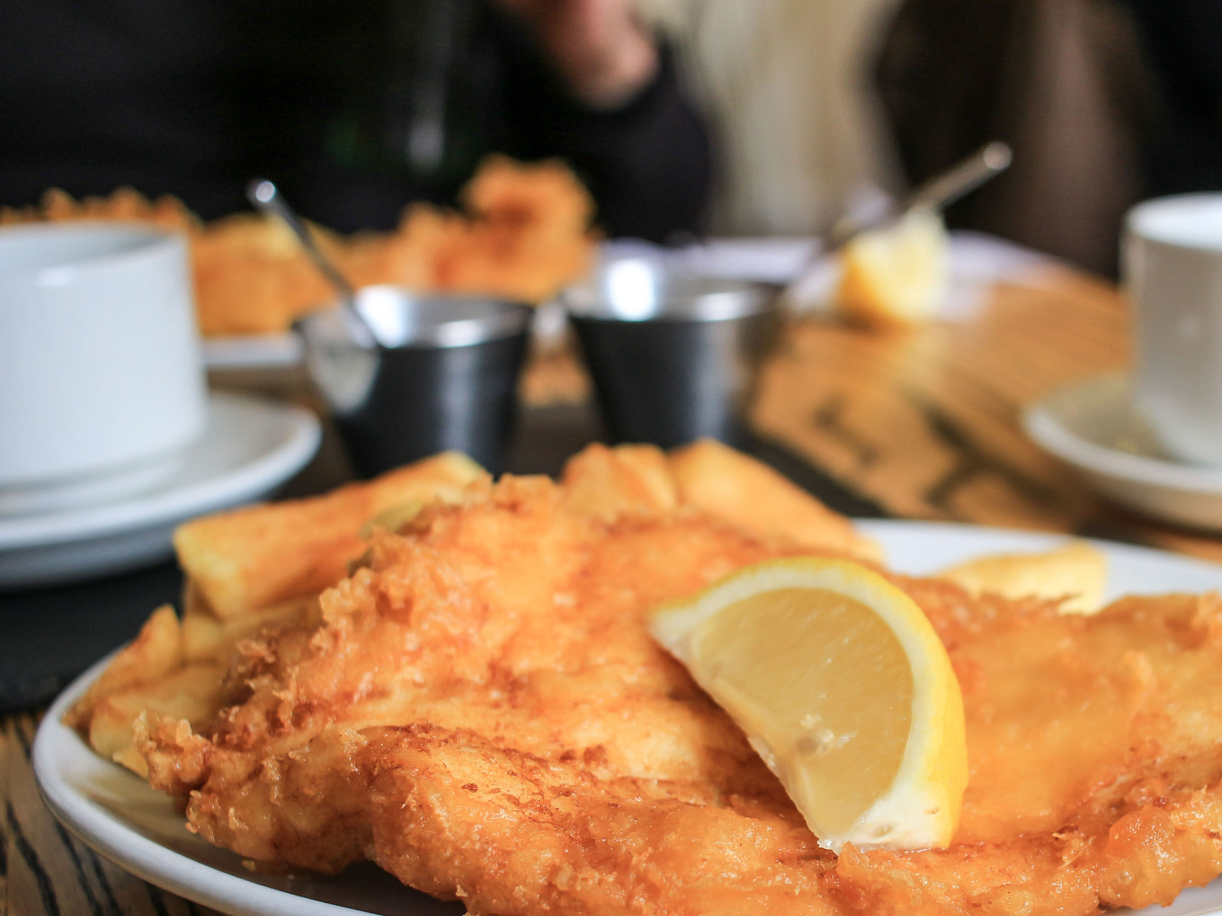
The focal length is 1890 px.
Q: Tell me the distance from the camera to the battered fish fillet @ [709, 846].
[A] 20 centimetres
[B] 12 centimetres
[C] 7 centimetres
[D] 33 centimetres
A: D
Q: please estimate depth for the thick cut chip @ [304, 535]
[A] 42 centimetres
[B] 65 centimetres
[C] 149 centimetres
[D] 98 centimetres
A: A
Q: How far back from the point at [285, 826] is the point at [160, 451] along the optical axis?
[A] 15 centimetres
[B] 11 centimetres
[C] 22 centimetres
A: C
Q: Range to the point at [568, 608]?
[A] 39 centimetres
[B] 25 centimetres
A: A
